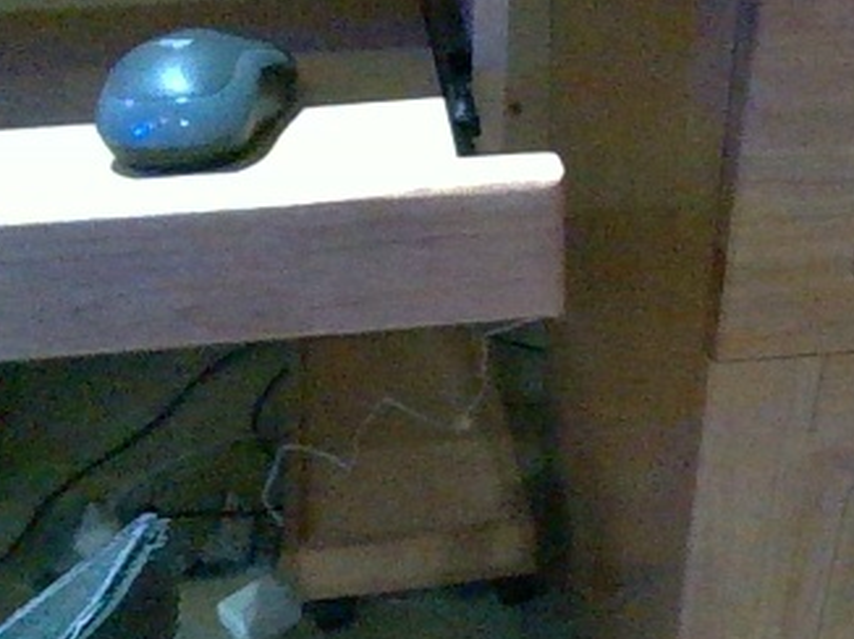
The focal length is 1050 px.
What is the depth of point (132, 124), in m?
0.319
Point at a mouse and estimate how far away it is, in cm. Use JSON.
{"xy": [192, 100], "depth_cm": 32.2}
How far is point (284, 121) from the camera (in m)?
0.357
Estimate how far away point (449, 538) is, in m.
1.077
